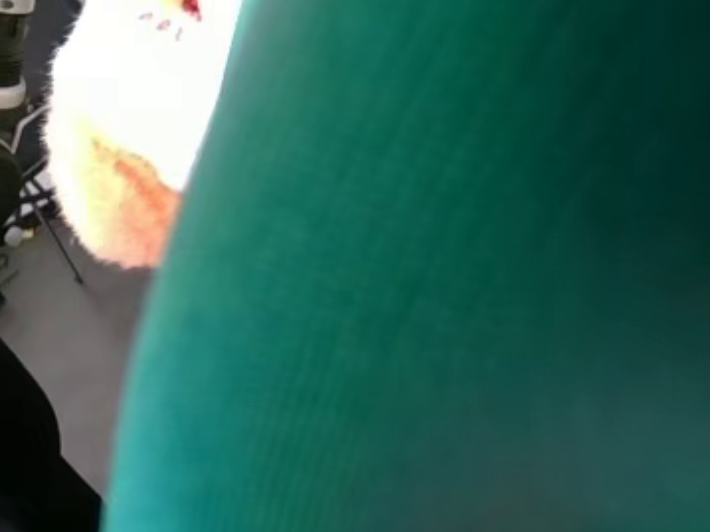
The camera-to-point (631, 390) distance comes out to 2 in.
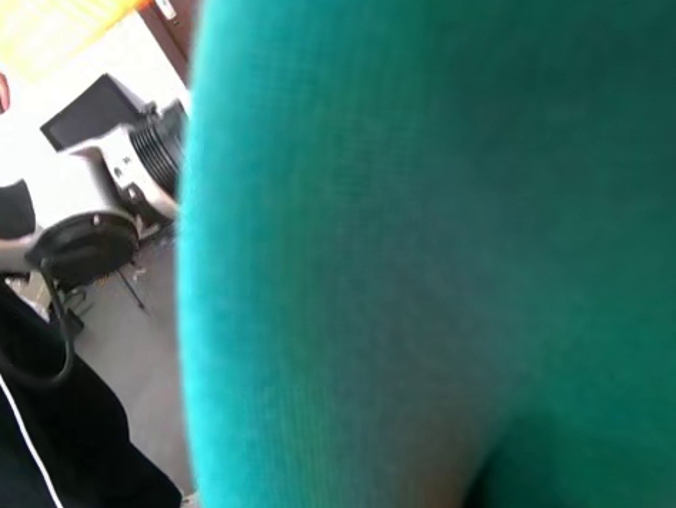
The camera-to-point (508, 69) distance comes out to 2 in.
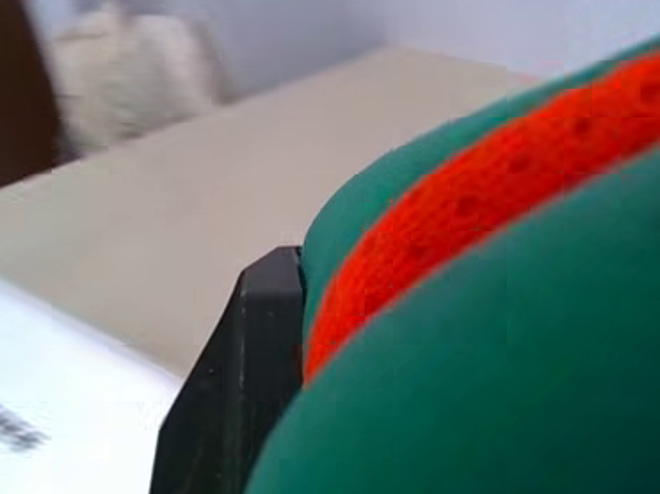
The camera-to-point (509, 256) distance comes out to 3 in.
